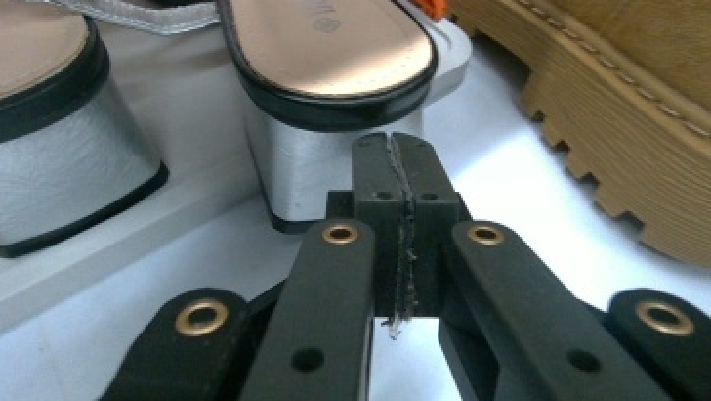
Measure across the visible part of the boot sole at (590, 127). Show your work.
True span ≈ 4.2 cm
Edge pixels: (567, 165), (631, 64)
Span in pixels = √((631 − 567)² + (165 − 64)²) = 120 px
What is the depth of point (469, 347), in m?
0.073
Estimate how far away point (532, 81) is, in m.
0.177
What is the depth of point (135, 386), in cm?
4.8
